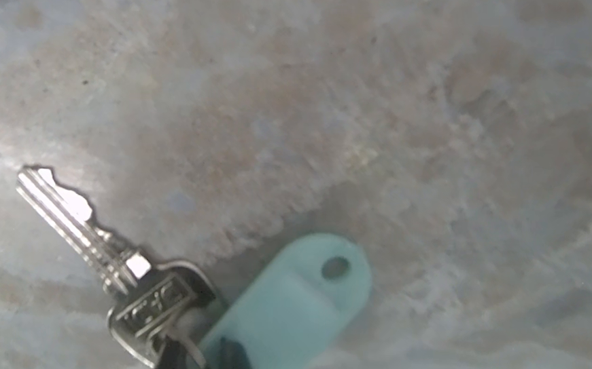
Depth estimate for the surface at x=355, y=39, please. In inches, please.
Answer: 3.3
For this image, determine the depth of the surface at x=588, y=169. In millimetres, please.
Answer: 102
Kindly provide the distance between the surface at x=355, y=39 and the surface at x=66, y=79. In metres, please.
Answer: 0.055
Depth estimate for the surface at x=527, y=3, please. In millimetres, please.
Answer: 86
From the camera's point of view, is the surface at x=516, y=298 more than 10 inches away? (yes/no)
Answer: no
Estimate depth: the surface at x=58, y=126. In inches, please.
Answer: 3.3
